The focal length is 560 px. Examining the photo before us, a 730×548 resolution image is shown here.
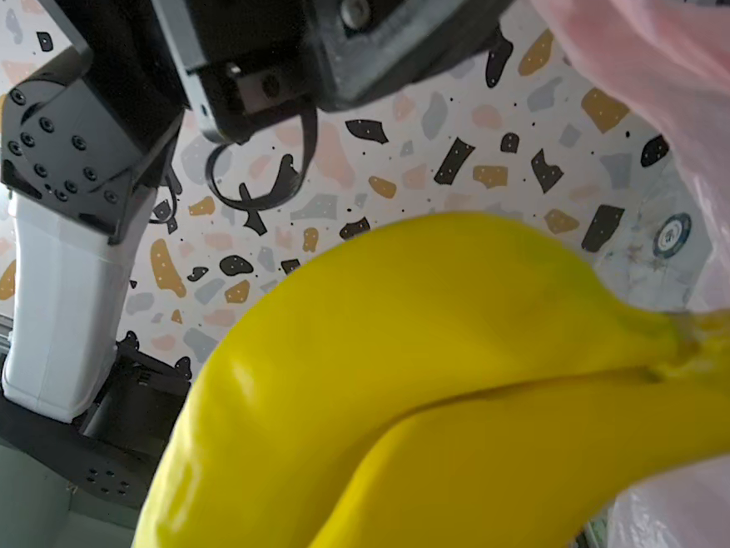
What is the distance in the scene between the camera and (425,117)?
64.2cm

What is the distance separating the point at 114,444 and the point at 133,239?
6.11 inches

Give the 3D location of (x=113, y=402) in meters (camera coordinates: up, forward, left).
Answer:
(-0.087, 0.394, 0.181)

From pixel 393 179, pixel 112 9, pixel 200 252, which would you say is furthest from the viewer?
pixel 200 252

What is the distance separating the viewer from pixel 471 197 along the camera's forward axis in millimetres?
674

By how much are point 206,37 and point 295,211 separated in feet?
1.82

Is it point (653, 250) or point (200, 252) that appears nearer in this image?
point (653, 250)

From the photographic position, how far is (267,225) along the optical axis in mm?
705

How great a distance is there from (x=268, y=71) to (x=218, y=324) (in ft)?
2.10

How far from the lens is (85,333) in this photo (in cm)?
31.8

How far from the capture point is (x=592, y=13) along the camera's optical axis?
118mm

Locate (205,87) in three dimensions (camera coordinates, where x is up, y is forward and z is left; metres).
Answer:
(0.044, 0.148, 0.041)

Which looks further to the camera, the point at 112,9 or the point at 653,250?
the point at 653,250

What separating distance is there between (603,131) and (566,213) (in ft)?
0.30

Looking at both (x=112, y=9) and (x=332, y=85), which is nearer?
(x=332, y=85)

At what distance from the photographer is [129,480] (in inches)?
14.78

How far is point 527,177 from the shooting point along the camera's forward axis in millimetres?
659

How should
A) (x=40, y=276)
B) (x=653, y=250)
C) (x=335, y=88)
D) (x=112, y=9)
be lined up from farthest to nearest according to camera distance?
(x=653, y=250), (x=40, y=276), (x=112, y=9), (x=335, y=88)

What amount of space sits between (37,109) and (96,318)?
0.392 feet

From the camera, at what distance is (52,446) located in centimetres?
36.3

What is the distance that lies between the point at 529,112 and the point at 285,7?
0.53 meters

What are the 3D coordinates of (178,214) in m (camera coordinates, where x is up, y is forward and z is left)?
(0.065, 0.705, 0.233)

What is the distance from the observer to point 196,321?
0.76m
